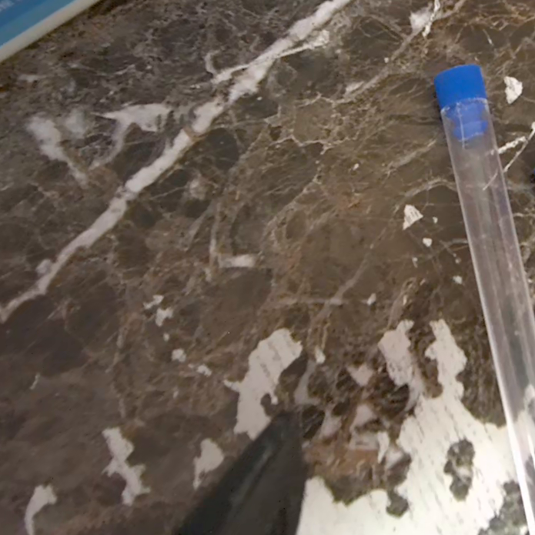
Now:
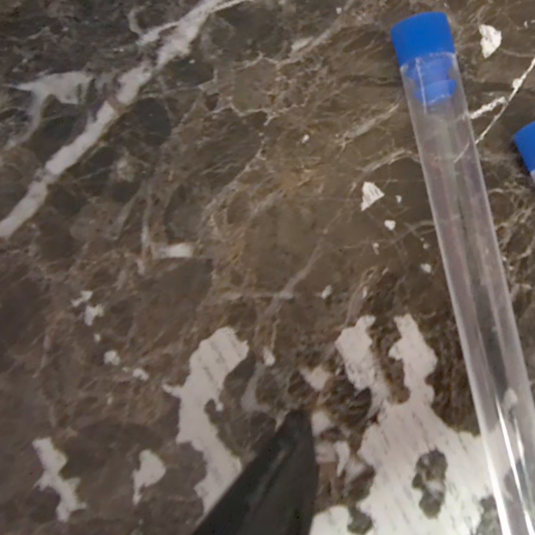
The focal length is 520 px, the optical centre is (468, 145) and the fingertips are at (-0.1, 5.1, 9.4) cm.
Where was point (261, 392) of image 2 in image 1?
[312, 387]
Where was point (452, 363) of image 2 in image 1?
[479, 362]
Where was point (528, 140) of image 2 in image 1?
out of view
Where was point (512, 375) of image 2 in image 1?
[532, 373]
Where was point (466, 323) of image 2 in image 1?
[493, 328]
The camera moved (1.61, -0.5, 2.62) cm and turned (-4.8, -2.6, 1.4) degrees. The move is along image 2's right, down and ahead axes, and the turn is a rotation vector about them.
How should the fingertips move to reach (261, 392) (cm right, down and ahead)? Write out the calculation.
In image 1: (312, 387)
Lens distortion: small
Corrected for the turn = (312, 387) rotated by (4.8, 2.6, -1.4) degrees = (347, 337)
Shift in x = 347 - 261 = 86 px
Pixels from centre = 347 - 468 = -121 px
Depth = (focal length * move right - pixels from centre * move ahead) / shift = (520 * 1.61 - (-121) * 2.62) / 86 = (837.2 - (-317.02)) / 86 = 1154.22 / 86 = 13.4 cm
Right of the camera ~ -5.3 cm
Down from the camera ~ 6.0 cm
Offset = (right, down, depth) - fingertips = (-5.3, 6.0, 13.4) - (-0.1, 5.1, 9.4) = (-5.2, 0.9, 4.0) cm
Between the fingers? no
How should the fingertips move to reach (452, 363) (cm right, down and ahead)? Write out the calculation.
In image 1: (479, 362)
Lens distortion: small
Corrected for the turn = (479, 362) rotated by (4.8, 2.6, -1.4) degrees = (507, 312)
Shift in x = 507 - 452 = 55 px
Pixels from centre = 507 - 468 = 39 px
Depth = (focal length * move right - pixels from centre * move ahead) / shift = (520 * 1.61 - 39 * 2.62) / 55 = (837.2 - 102.18) / 55 = 735.02 / 55 = 13.4 cm
Right of the camera ~ -0.4 cm
Down from the camera ~ 5.2 cm
Offset = (right, down, depth) - fingertips = (-0.4, 5.2, 13.4) - (-0.1, 5.1, 9.4) = (-0.3, 0.1, 4.0) cm
Between the fingers? no
